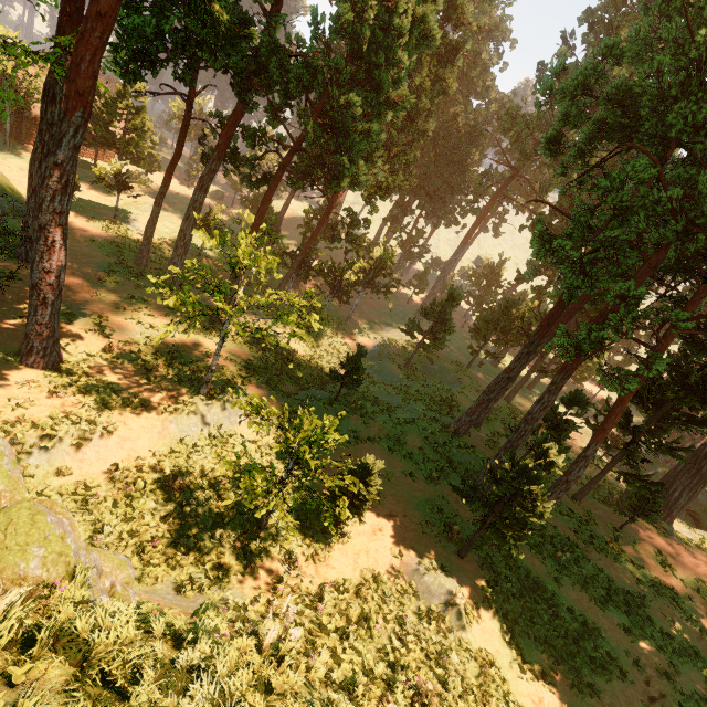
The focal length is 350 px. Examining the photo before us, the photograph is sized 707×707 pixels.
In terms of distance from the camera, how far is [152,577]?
31.0 ft

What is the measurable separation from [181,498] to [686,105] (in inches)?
889

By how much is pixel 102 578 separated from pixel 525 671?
12744 mm

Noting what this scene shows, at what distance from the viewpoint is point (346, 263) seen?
3381 cm

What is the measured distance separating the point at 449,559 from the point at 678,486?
61.5 feet

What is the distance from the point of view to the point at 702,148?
13.7 meters

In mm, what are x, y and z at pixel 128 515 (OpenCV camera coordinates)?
(-6836, 4921, 10750)

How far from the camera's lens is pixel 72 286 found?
61.5 ft

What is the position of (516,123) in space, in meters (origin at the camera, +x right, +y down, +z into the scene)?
(19.30, -27.28, 41.88)

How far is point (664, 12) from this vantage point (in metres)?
13.8

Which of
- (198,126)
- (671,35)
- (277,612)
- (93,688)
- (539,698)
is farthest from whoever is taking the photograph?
(198,126)

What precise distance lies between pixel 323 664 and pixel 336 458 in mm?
10216

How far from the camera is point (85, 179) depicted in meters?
37.9

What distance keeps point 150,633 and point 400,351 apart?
3392 centimetres

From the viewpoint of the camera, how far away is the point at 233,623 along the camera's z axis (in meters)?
7.45

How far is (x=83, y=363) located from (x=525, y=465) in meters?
18.0

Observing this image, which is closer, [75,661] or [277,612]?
[75,661]

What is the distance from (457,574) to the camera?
13.4 metres

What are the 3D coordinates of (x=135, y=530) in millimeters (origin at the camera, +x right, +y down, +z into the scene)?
(-6495, 5278, 10523)

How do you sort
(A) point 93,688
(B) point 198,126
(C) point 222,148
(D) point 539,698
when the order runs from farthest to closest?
(B) point 198,126
(C) point 222,148
(D) point 539,698
(A) point 93,688

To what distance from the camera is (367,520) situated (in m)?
14.4

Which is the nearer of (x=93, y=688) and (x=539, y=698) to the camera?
(x=93, y=688)

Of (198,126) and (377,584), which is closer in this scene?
(377,584)
